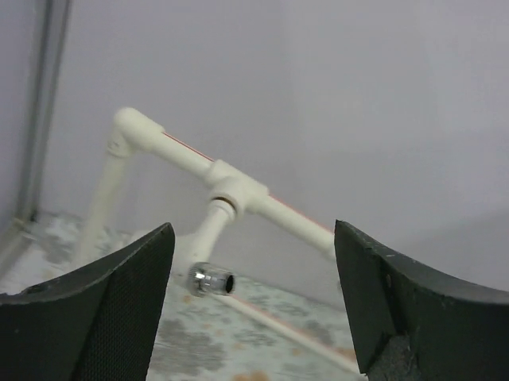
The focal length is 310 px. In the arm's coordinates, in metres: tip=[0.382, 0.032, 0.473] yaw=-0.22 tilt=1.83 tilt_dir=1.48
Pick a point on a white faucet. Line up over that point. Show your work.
White faucet: pixel (208, 247)
Going straight down, the gripper lands: below the image
Gap right in the image ≈ -0.003 m
Gap up in the image ≈ 0.068 m
Image right, in the arm's axes = (cos(yaw), sin(yaw)) = (cos(-0.22), sin(-0.22)) = (0.976, -0.218)
Image up, in the arm's axes = (-sin(yaw), cos(yaw)) = (0.218, 0.976)
Move = gap right · image right + gap up · image up = -0.003 · (0.976, -0.218) + 0.068 · (0.218, 0.976) = (0.012, 0.067) m
New position = tip + move = (0.382, 0.032) + (0.012, 0.067) = (0.394, 0.099) m
Distance to move = √(0.012² + 0.067²) = 0.068 m
Lined up already (within 0.02 m)? 0.068 ≥ 0.02, so no
